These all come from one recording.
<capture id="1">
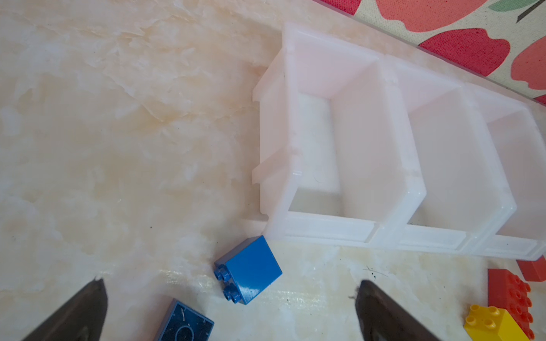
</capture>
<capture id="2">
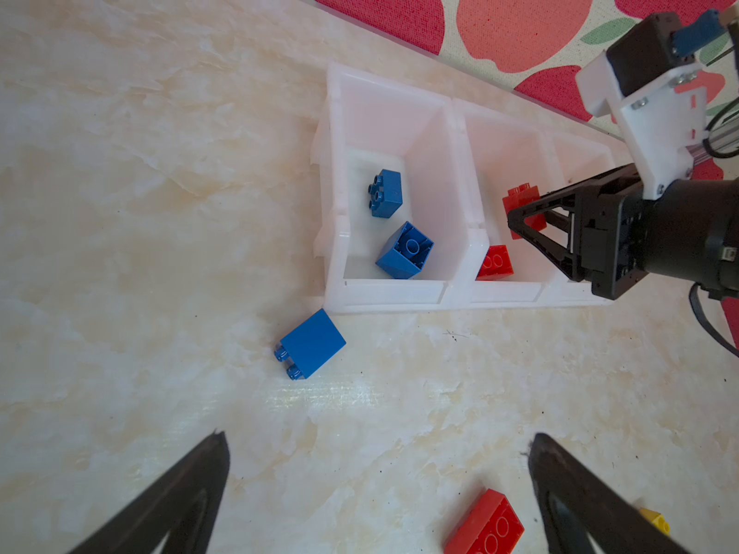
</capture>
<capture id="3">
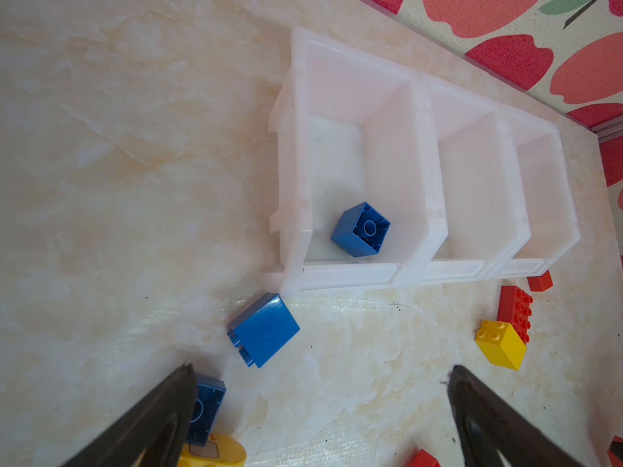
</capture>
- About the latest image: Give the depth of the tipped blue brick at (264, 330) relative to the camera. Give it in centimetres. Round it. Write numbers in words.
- Nineteen centimetres
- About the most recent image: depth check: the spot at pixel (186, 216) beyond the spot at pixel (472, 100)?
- No
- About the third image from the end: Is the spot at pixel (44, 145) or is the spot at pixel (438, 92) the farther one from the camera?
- The spot at pixel (438, 92)
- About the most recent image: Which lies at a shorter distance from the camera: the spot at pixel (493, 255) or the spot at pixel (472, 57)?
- The spot at pixel (493, 255)
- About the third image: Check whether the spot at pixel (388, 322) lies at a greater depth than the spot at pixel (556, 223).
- No
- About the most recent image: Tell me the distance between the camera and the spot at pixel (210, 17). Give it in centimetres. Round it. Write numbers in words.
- Twenty-five centimetres
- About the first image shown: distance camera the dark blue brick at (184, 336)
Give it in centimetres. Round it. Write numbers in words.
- Eighteen centimetres
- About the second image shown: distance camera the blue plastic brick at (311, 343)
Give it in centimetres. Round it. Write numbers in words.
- Twenty-three centimetres
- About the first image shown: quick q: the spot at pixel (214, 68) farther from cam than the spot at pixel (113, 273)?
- Yes
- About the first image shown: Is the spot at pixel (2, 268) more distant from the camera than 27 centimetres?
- No
